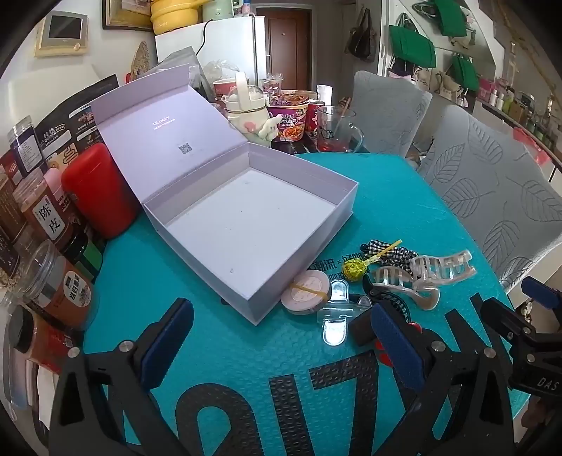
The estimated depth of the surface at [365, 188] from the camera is 0.358 meters.
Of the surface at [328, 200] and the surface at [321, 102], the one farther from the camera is the surface at [321, 102].
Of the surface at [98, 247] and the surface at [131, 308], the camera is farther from the surface at [98, 247].
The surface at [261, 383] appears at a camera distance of 0.170 meters.
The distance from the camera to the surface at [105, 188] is 0.250 meters.
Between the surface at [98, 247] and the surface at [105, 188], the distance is 0.112 meters.
